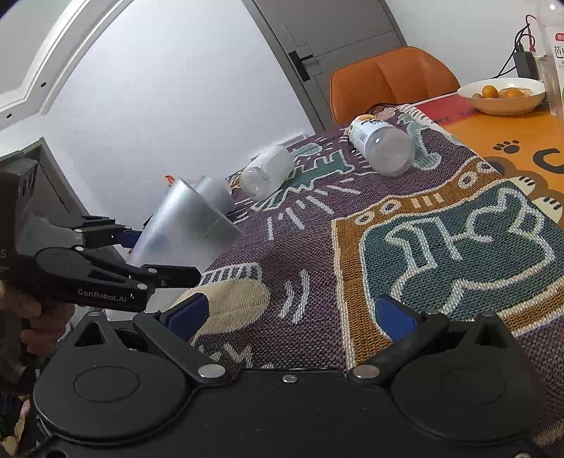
Q: How far apart, point to point, are the cup located at <187, 229> and the surface at <324, 328>?
A: 136 mm
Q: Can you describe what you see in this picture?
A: I see a table covered with a patterned cloth, with pale cup-like objects lying on it, a dish of orange items, an orange chair behind it, and a black gripper at the left holding a whitish object.
Q: Could you estimate how far the surface at <396, 304> is from the camera?
A: 108 mm
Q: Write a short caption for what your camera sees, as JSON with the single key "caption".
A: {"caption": "A black gripper holds a pale object over a table with a patterned cloth"}
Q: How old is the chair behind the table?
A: I can't tell its age.
Q: I need to know which of the table located at <441, 218> and the surface at <498, 151> is farther from the camera.
A: the surface at <498, 151>
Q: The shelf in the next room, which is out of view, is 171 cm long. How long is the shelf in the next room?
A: 171 cm
Q: Let me know the depth of the cup located at <187, 229>.
A: 210 mm
